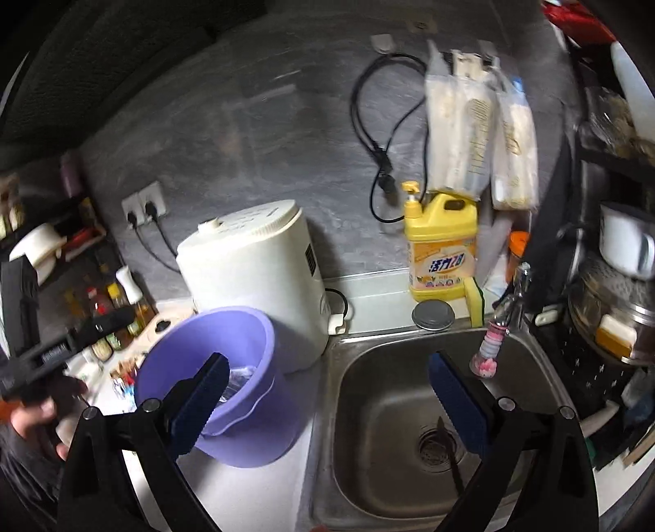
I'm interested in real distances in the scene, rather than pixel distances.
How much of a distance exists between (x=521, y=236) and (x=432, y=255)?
0.229 metres

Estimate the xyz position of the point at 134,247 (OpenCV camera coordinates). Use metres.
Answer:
(-0.578, -0.098, 0.583)

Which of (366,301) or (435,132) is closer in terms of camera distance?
(435,132)

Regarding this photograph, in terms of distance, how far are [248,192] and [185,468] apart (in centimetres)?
53.5

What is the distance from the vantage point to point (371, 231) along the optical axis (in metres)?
0.511

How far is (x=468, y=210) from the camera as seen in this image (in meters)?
0.396

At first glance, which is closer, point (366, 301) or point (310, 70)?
point (310, 70)

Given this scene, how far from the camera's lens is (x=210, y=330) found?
33.2cm

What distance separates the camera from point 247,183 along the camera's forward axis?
48.0cm

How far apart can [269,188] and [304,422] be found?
17.16 inches

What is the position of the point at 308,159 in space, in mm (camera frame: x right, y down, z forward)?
(-37, -234, 448)

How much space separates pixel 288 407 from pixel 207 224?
30.7 cm

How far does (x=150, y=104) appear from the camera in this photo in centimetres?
37.6

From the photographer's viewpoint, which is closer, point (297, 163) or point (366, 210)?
point (297, 163)

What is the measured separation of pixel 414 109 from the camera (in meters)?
0.371

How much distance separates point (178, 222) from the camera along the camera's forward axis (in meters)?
0.535

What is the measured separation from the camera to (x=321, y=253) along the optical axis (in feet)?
1.803

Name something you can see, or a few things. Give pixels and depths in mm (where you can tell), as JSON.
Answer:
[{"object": "crowded dish rack", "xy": [606, 319]}, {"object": "tap", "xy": [508, 311], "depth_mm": 283}, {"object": "steel sink", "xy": [393, 368], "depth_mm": 444}]
